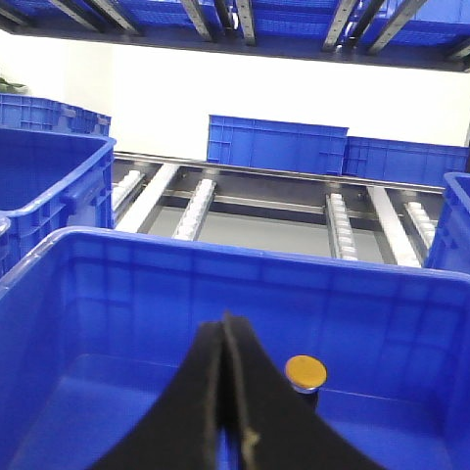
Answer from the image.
Query: Could you tell me the width of the small round yellow-orange button cap?
1) 3.8 cm 2) 1.6 cm 3) 1.0 cm 4) 2.4 cm
Result: 1)
Query: Checking: how far is the matching blue crate at (48, 371) from the small round yellow-orange button cap at (305, 371)?
1) 51.4 cm 2) 25.3 cm
Result: 2)
